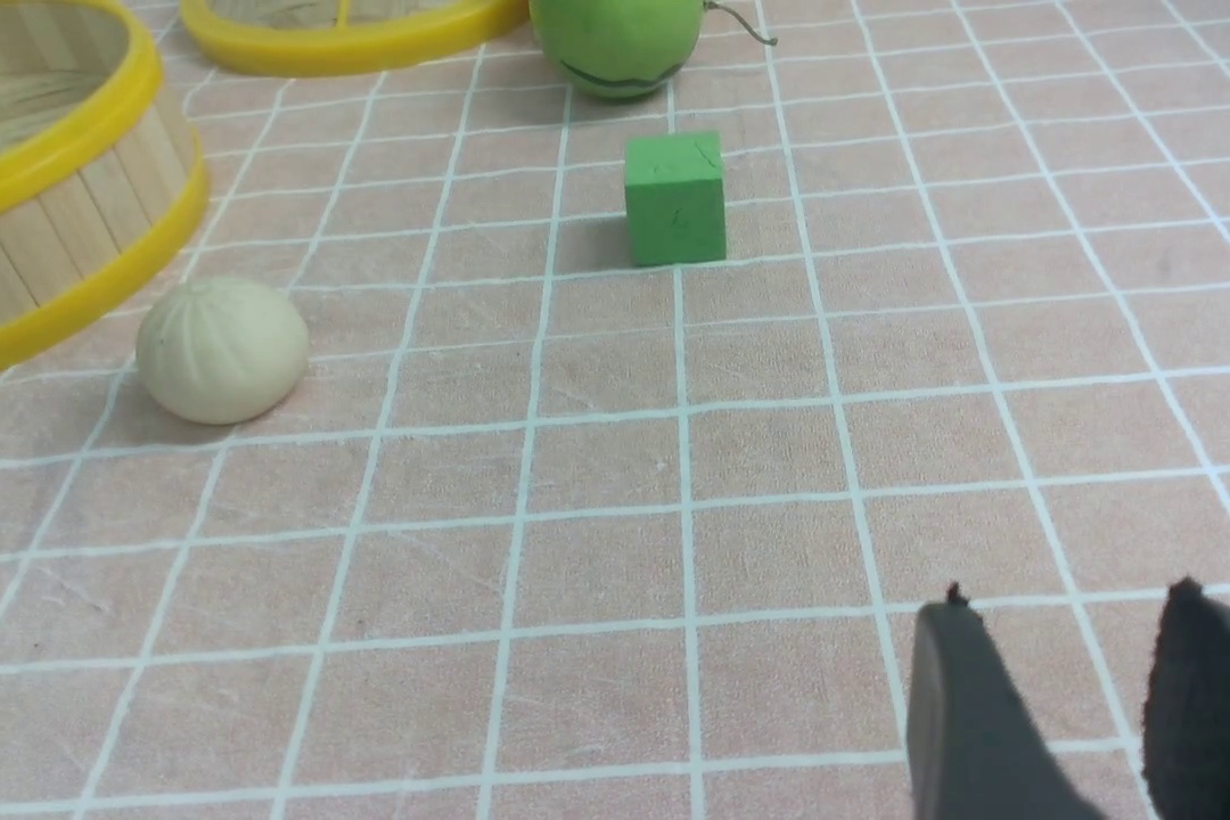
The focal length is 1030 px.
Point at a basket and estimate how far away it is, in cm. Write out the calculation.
Position in the image: (275, 38)
Edge pixels: (193, 38), (490, 38)
Apparent size = 490 - 193 = 297 px
Real size ≈ 15.7 cm
Distance from the camera = focal length * real size / apparent size = 1030 * 15.7 / 297 = 54.4 cm
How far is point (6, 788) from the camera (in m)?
0.251
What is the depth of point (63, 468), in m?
0.331
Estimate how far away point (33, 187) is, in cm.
35.5
